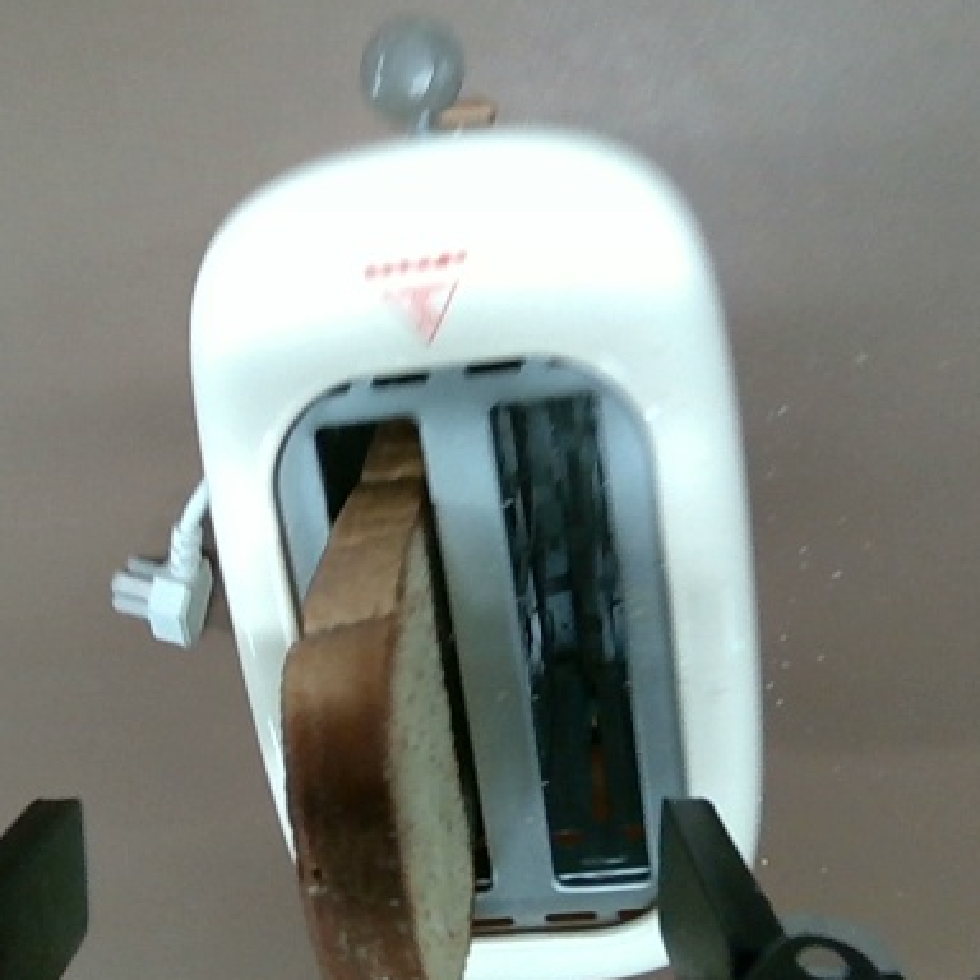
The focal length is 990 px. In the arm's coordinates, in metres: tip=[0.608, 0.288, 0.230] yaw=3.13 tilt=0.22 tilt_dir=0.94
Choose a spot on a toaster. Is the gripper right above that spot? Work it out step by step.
Toaster: at (468, 333)
Spot straight below the gripper: (381, 798)
Error right in the picture ≈ 0.009 m
Error up in the picture ≈ 0.071 m
Picture right, in the arm's axes = (cos(yaw), sin(yaw)) = (cos(3.13), sin(3.13)) = (-1.000, 0.012)
Picture up, in the arm's axes = (-sin(yaw), cos(yaw)) = (-0.012, -1.000)
Move = error right · picture right + error up · picture up = 0.009 · (-1.000, 0.012) + 0.071 · (-0.012, -1.000) = (-0.010, -0.071) m
Target = tip + move = (0.608, 0.288) + (-0.010, -0.071) = (0.598, 0.217) m
Length of the move = √((-0.010)² + (-0.071)²) = 0.072 m
Lined up (within 0.02 m)? 0.072 ≥ 0.02, so no
